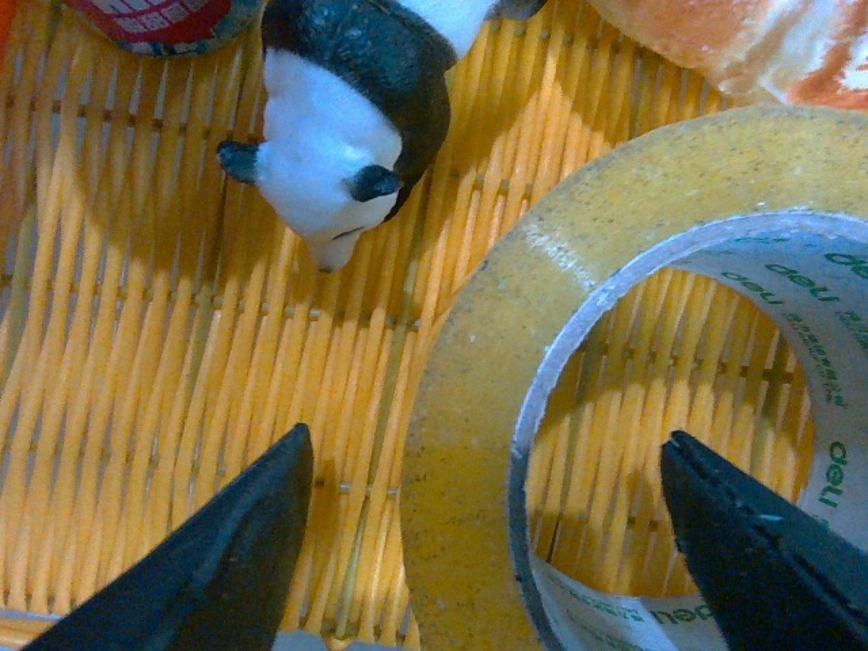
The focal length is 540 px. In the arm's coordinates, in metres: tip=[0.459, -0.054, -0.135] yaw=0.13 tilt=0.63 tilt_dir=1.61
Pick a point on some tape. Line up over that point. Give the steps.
Tape: at (461, 407)
Going straight down, the gripper lands at: (480, 446)
Gap right in the image ≈ -0.007 m
Gap up in the image ≈ 0.008 m
Image right, in the arm's axes = (cos(yaw), sin(yaw)) = (cos(0.13), sin(0.13)) = (0.992, 0.130)
Image up, in the arm's axes = (-sin(yaw), cos(yaw)) = (-0.130, 0.992)
Move = gap right · image right + gap up · image up = -0.007 · (0.992, 0.130) + 0.008 · (-0.130, 0.992) = (-0.008, 0.007) m
Target = tip + move = (0.459, -0.054) + (-0.008, 0.007) = (0.451, -0.047) m
Length of the move = √((-0.008)² + 0.007²) = 0.011 m
Lined up before moving (within 0.02 m)? 0.011 < 0.02, so yes
